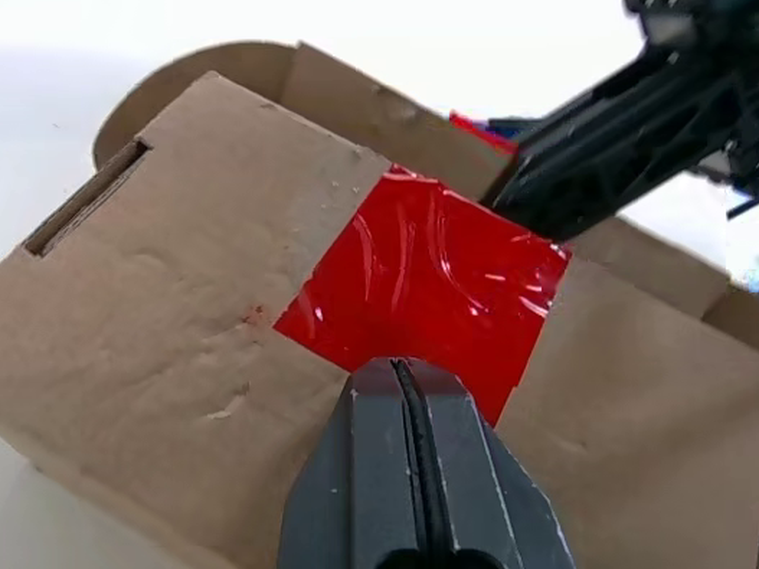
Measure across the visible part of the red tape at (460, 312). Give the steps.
Actual size ≈ 4.6 cm
Edges: (332, 244), (532, 350)
Size in the image = √((532 - 332)² + (350 - 244)²) = 226 px
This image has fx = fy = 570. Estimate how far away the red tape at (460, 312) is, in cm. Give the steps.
Depth = focal length · actual size / size in the image = 570 · 4.6 / 226 = 11.6 cm
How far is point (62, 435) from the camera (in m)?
0.091
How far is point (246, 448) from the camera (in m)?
0.095
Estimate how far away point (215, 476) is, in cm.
9.3
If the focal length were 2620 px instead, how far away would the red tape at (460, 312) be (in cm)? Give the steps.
Depth = focal length · actual size / size in the image = 2620 · 4.6 / 226 = 53.3 cm
